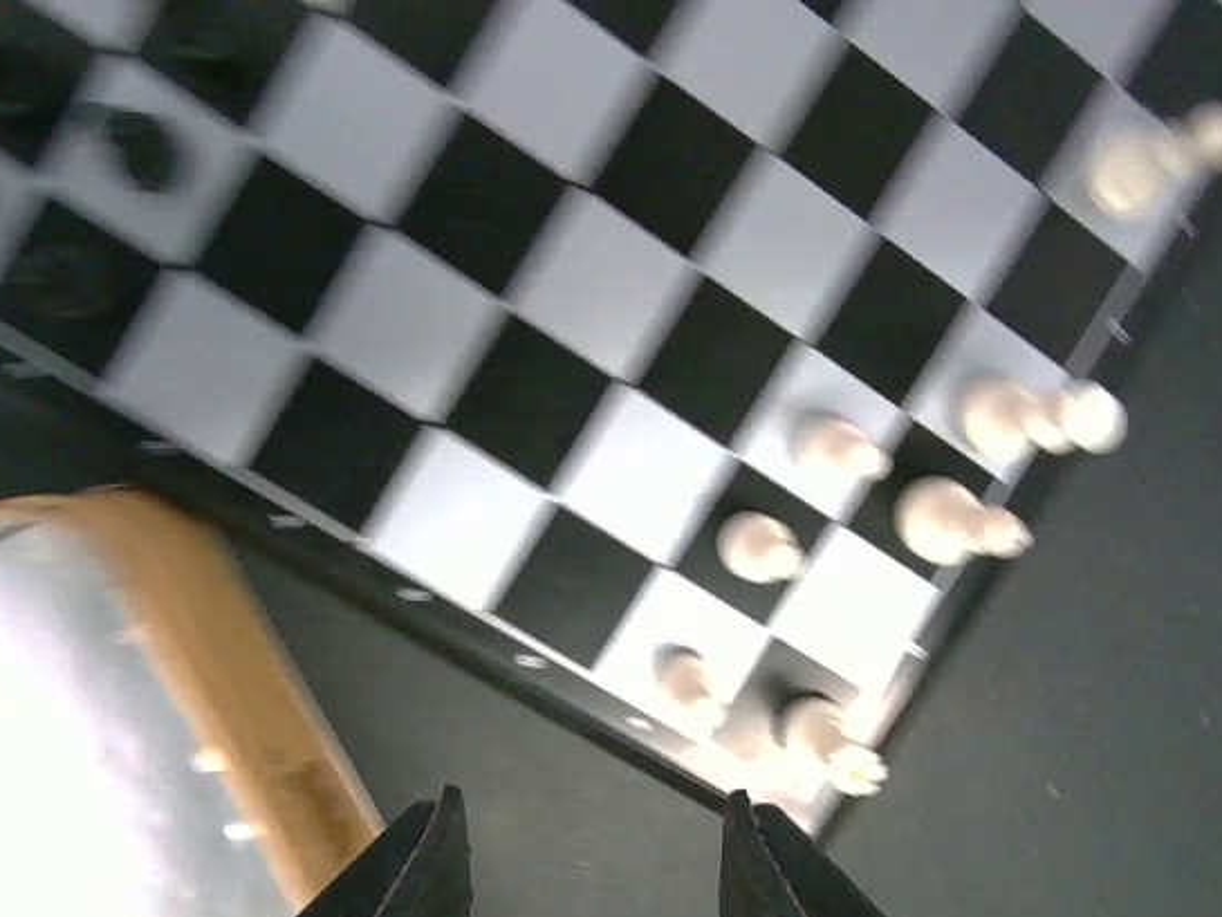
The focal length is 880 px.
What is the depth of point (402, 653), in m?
0.222
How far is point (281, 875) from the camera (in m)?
0.169
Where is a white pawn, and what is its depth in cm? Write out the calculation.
Location: (945, 525)
Edge pixels: (942, 563), (977, 498)
Apparent size = √((977 − 942)² + (563 − 498)²) = 74 px
Real size ≈ 1.8 cm
Distance from the camera = focal length × real size ÷ apparent size = 880 × 1.8 ÷ 74 = 21.4 cm
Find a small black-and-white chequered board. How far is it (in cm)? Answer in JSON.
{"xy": [503, 279], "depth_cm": 19.9}
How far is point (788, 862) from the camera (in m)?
0.076
